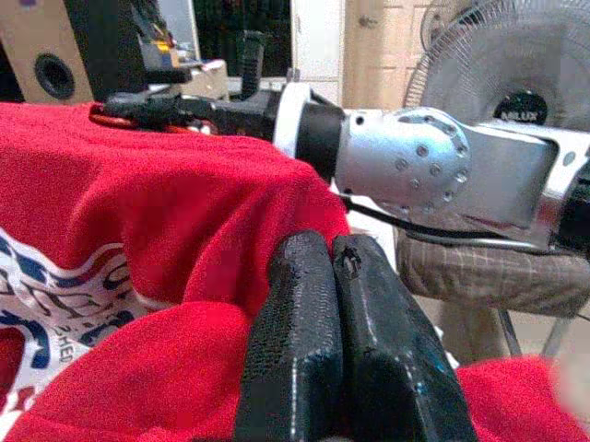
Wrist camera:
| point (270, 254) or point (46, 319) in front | Point (270, 254) |
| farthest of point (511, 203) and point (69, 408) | Point (511, 203) |
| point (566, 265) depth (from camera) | 89.1 cm |
